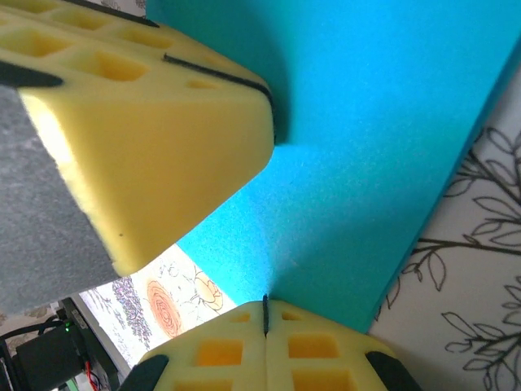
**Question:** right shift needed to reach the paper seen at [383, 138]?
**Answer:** Yep.

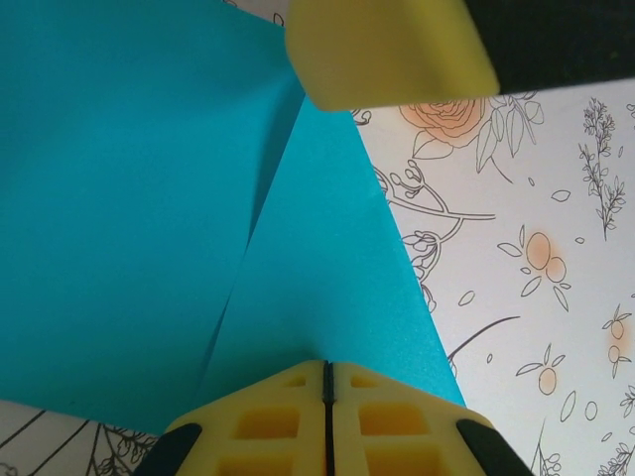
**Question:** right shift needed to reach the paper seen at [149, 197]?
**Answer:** Nope.

